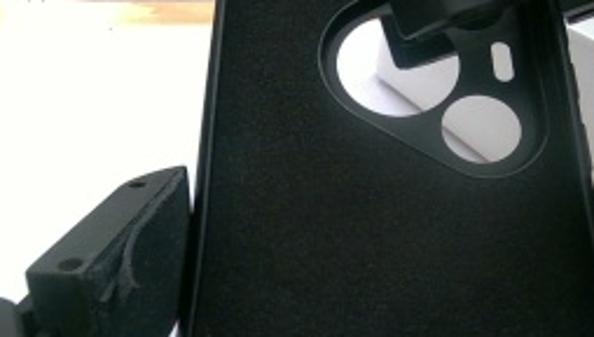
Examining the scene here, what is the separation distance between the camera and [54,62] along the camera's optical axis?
31.9 cm

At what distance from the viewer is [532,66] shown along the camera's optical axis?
0.103 m

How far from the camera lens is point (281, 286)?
0.086m

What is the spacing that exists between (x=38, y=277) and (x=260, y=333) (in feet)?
0.114

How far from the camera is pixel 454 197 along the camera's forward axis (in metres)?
0.092

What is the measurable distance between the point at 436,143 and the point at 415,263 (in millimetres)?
25

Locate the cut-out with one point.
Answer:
(503, 62)

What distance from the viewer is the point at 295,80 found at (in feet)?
0.350

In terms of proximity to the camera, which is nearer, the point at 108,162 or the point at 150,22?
the point at 108,162

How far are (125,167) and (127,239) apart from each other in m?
0.188

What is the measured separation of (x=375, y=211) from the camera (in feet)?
0.303

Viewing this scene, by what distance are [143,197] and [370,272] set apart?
4.0cm

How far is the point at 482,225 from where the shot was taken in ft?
0.292

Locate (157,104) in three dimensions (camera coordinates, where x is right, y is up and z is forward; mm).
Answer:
(-79, 37, 302)

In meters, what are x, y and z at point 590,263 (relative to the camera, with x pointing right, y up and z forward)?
(0.051, -0.016, 0.083)

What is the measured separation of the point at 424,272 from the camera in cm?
8.6

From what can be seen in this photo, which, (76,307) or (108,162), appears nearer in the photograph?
(76,307)
